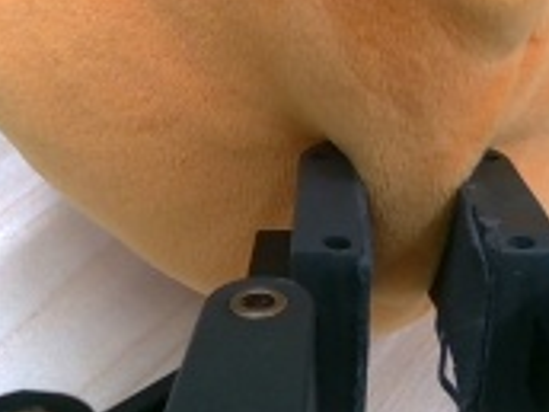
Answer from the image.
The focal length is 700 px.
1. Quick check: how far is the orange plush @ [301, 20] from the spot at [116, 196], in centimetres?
4.4
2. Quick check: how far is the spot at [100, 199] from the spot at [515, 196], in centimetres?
6.4
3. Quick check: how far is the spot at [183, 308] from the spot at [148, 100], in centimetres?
7.3
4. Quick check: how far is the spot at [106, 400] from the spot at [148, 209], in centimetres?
5.6
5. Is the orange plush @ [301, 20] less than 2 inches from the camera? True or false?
False.
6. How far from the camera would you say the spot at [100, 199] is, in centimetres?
11.4
